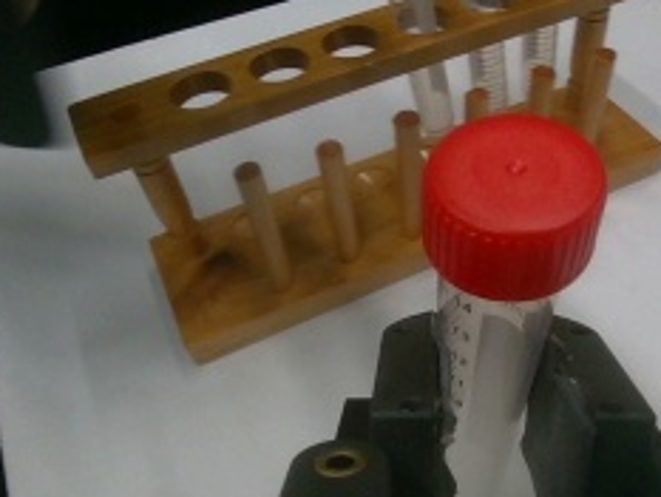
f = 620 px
nearer of the wooden rack and the red cap: The red cap
the red cap measured width: 0.6in
